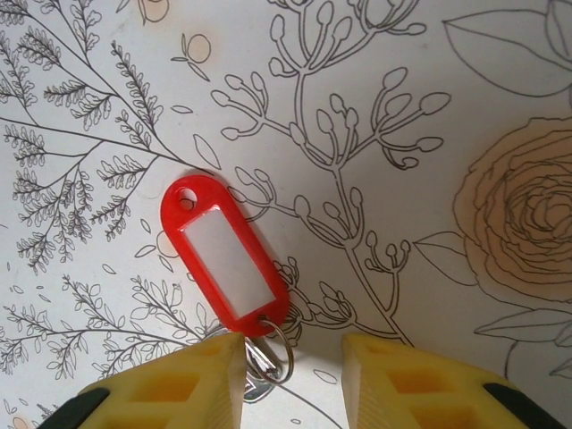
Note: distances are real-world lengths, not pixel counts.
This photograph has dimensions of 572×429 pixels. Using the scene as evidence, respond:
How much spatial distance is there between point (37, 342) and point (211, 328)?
84 millimetres

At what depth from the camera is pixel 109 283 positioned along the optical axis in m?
0.117

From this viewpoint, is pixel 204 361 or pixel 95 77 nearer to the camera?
pixel 204 361

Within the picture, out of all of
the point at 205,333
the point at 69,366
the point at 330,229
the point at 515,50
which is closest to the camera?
the point at 515,50

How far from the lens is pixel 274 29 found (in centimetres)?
8.0

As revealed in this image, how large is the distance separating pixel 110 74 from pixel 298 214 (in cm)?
6.7

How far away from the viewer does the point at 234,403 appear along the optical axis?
0.256ft

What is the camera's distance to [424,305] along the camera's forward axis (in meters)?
0.083

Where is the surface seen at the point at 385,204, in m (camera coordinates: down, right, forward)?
(-0.002, 0.022, 0.081)

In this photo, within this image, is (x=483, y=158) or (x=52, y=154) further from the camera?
(x=52, y=154)

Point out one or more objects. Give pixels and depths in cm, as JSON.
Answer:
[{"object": "keys", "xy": [225, 259], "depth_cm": 9.5}, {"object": "silvery key", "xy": [255, 380], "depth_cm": 10.5}]

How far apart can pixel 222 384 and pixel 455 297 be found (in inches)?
2.15

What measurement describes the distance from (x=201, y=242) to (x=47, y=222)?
65mm

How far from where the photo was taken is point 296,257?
0.091m

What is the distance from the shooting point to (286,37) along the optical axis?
8.0 cm

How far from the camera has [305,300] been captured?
3.67 inches

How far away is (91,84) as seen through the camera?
101 mm

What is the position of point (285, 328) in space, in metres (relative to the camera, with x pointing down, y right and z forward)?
(0.032, -0.001, 0.097)
